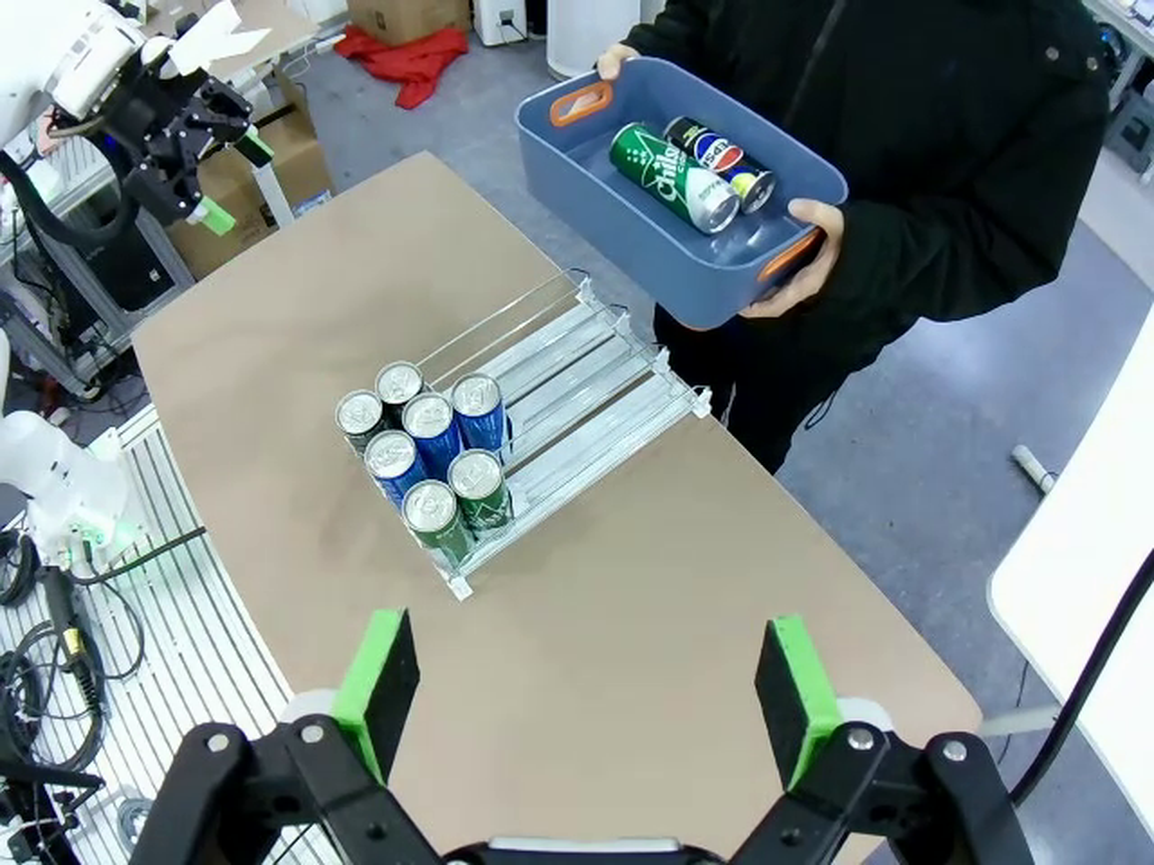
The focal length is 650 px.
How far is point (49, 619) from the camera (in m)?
0.794
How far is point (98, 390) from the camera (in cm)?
178.8
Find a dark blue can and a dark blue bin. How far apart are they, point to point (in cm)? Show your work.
Dark blue can: pixel (426, 418), depth: about 63.5 cm
Dark blue bin: pixel (698, 274), depth: about 50.9 cm
Offset in the image plane: about 27.2 cm
Depth offset = 63.5 - 50.9 = 12.6 cm
Total distance = sqrt(offset in the image plane^2 + depth offset^2) = sqrt(27.2^2 + 12.6^2) = 30.0 cm
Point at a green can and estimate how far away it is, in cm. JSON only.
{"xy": [655, 163], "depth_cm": 58.6}
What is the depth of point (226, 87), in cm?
45.0
